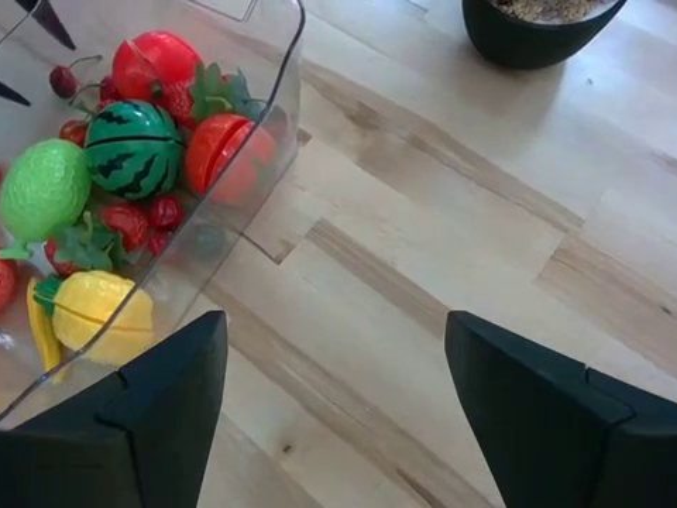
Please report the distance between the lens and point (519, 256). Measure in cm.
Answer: 29.2 centimeters
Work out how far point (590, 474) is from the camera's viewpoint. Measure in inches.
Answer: 2.6 inches
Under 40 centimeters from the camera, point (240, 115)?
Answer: Yes
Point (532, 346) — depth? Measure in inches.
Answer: 3.4 inches
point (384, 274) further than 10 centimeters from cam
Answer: Yes
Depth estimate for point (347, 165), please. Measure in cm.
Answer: 31.6 centimeters
